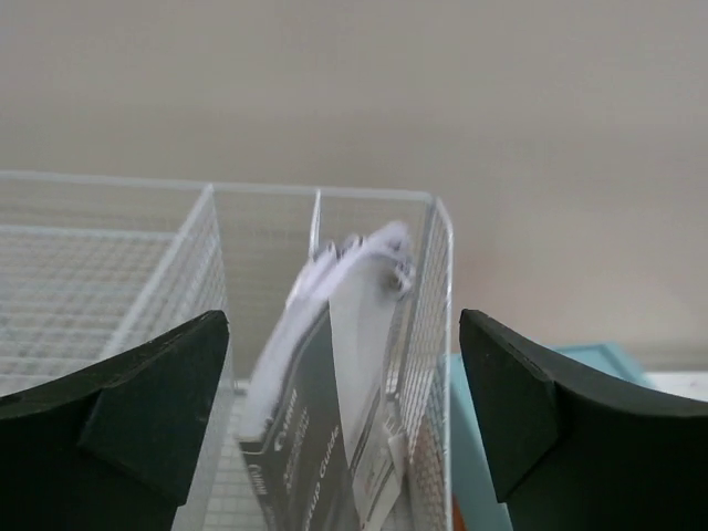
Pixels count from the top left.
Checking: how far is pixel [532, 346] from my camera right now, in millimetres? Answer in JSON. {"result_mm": 104}
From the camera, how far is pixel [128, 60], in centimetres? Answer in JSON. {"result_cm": 32.3}
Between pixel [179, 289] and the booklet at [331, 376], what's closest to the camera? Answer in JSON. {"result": "booklet at [331, 376]"}
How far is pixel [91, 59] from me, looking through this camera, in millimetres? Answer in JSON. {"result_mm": 321}
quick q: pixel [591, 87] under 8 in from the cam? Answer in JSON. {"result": false}
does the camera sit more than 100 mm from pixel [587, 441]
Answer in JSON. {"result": false}
